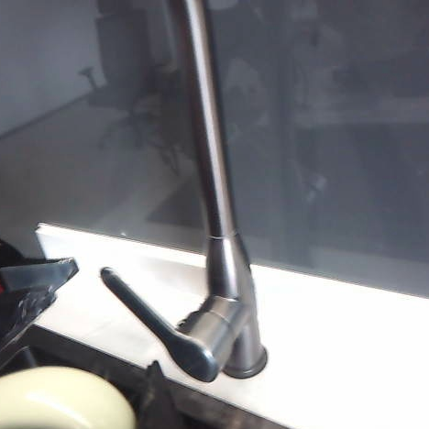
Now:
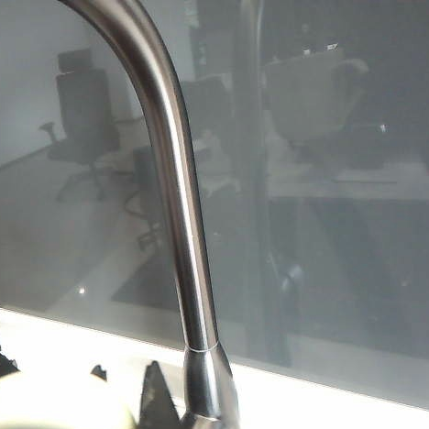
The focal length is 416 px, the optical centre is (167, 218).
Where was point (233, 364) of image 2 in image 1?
[255, 265]
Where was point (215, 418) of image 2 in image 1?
[233, 299]
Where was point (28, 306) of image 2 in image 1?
[70, 220]
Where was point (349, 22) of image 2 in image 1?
out of view
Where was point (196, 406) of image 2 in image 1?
[215, 288]
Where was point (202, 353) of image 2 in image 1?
[220, 239]
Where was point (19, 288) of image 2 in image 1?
[61, 203]
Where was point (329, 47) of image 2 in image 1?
out of view
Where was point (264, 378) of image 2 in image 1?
[284, 276]
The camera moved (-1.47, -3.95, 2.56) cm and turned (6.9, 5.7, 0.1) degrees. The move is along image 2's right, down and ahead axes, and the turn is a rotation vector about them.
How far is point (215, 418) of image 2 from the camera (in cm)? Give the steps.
Same point in image 1: (233, 299)
Lens distortion: small
Corrected for the turn = (233, 299) rotated by (-6.9, -5.7, -0.1) degrees = (193, 351)
Disparity in y = 351 - 418 = -67 px
Pixels from centre = 351 - 218 = 133 px
Depth = (focal length · move down - pixels from centre · move ahead) / disparity = (416 · (-3.95) - 133 · 2.56) / (-67) = (-1643.2 - 340.48) / (-67) = -1983.68 / (-67) = 29.6 cm
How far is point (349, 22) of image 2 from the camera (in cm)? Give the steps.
Same point in image 1: out of view, so can't triangulate
Depth ≈ 23.9 cm
